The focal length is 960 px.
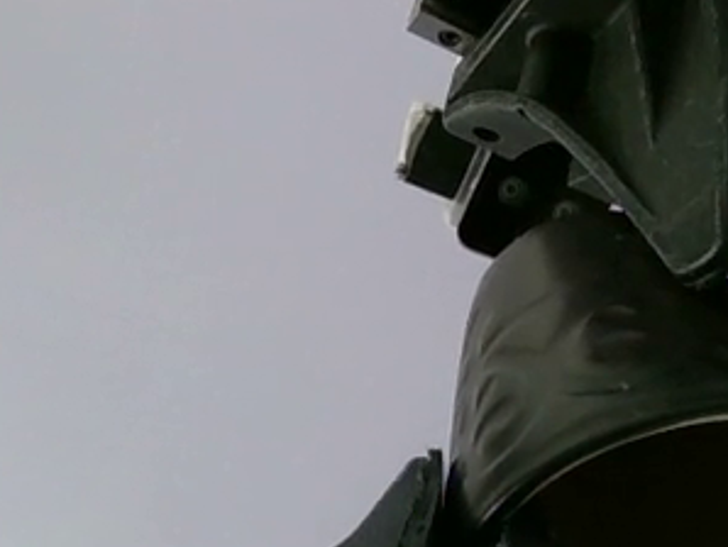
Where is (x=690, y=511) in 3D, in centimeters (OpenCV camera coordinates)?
(5.2, 3.8, 14.4)

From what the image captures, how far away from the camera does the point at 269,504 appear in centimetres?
69.6

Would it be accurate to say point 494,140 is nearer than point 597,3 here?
No

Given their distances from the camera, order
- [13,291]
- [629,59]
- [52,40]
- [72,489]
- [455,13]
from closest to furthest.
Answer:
[629,59], [455,13], [72,489], [13,291], [52,40]

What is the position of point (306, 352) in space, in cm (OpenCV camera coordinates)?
(-4.1, 6.0, 72.6)

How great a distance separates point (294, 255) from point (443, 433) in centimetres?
18.2

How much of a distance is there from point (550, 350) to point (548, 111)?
0.071m

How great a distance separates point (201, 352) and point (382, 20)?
11.98 inches

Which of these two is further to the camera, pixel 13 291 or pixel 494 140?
pixel 13 291

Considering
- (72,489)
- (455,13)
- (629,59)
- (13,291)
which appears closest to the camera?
(629,59)

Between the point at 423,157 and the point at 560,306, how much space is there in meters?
0.153

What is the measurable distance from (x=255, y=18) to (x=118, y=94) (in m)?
0.129

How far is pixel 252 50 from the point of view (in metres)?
0.824

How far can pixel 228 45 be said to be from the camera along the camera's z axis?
0.832 m

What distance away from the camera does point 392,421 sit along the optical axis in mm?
695

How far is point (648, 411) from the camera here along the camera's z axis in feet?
0.359

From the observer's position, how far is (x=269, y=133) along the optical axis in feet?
2.606

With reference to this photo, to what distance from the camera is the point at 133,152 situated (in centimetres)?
81.9

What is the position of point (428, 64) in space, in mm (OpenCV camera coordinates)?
(53, -164, 776)

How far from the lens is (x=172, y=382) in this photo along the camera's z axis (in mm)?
745

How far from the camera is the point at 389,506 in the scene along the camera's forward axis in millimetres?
125

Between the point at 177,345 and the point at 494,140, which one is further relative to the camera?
the point at 177,345

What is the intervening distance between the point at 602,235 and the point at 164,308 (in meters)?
0.638
